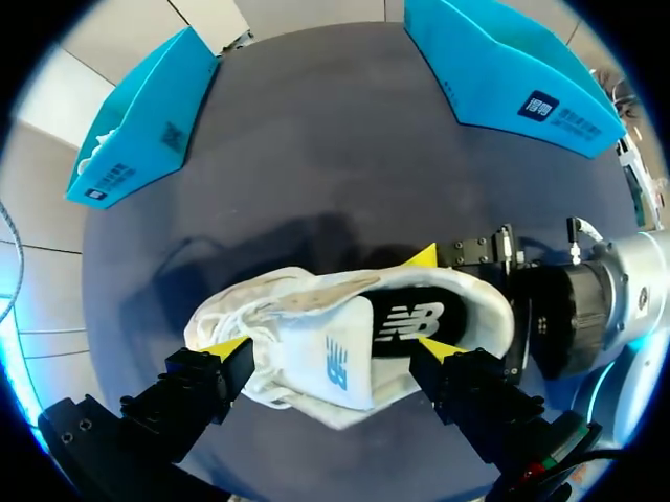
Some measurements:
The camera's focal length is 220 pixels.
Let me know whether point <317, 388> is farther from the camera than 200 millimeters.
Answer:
no
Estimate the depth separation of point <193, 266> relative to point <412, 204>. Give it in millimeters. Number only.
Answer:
35
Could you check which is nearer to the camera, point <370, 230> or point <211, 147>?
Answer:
point <370, 230>
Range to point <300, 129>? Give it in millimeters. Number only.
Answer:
245
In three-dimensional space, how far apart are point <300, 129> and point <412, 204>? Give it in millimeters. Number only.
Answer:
166
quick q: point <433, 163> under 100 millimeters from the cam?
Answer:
no
